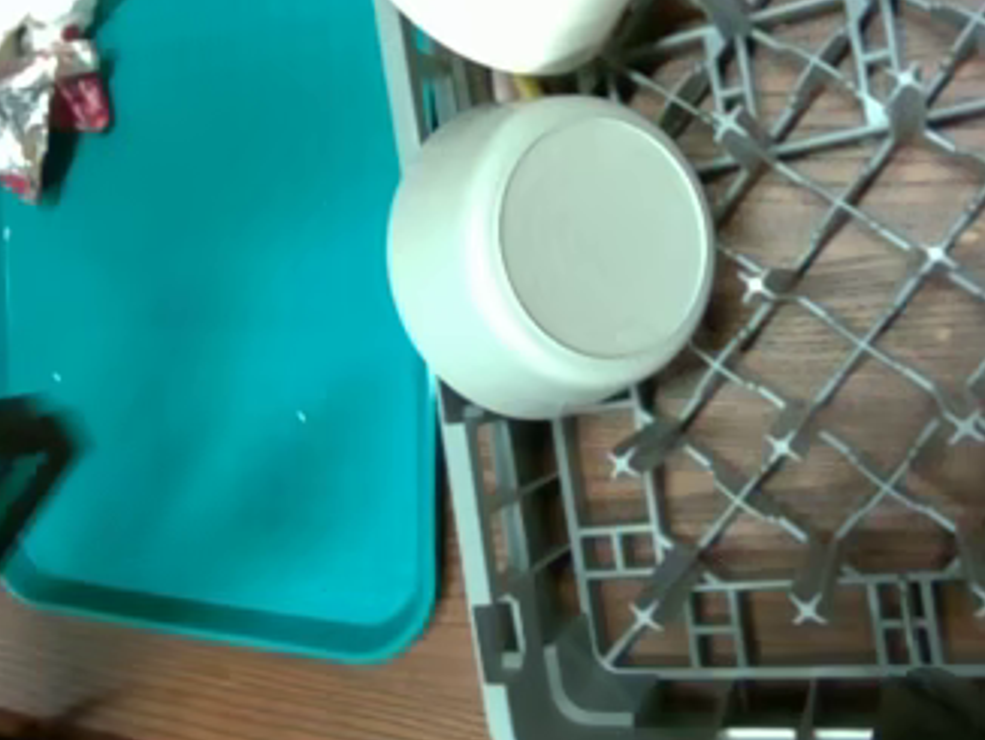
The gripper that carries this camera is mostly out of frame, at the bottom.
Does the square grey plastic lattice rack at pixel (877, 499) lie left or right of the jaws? right
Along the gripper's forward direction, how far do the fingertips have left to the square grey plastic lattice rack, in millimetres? 245
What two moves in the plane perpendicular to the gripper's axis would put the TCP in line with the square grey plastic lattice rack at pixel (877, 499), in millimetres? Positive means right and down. [175, 132]
